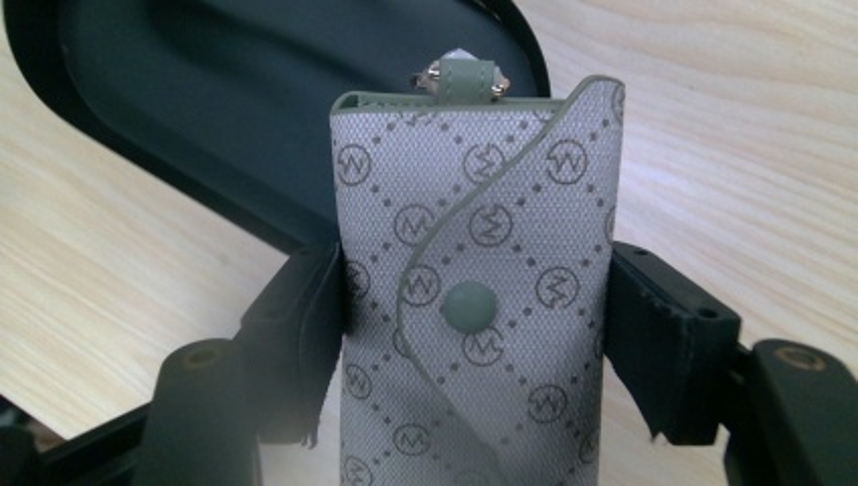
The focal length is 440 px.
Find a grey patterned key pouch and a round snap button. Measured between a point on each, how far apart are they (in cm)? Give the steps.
Grey patterned key pouch: pixel (474, 173), depth ≈ 8.2 cm
Round snap button: pixel (468, 308), depth ≈ 8.3 cm
Gap across the image ≈ 2.5 cm
Depth gap = 8.3 - 8.2 = 0.1 cm
Total distance = sqrt(gap across the image^2 + depth gap^2) = sqrt(2.5^2 + 0.1^2) = 2.5 cm
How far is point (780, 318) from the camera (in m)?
0.20
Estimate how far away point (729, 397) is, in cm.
6.7
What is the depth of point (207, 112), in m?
0.24
